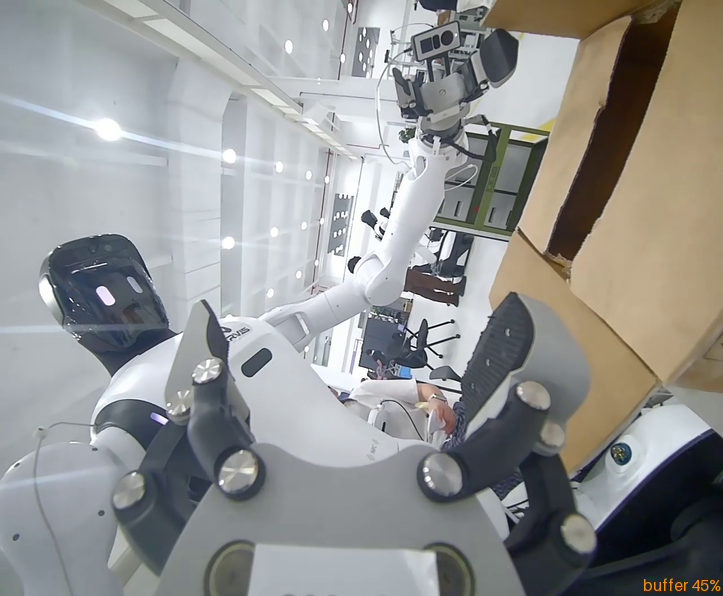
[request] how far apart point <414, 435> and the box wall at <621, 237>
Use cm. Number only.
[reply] 99
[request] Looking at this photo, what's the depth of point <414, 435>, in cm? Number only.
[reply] 97
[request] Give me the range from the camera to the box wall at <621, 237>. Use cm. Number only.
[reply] 18
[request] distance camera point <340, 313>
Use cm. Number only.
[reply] 66
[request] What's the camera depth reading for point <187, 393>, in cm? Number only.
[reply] 8
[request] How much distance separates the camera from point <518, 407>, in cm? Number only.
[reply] 7
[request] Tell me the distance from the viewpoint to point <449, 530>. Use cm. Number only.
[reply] 5
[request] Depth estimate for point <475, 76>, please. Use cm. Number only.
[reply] 32
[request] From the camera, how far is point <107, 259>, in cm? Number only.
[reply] 44
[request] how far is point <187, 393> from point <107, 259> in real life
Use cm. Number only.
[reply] 52
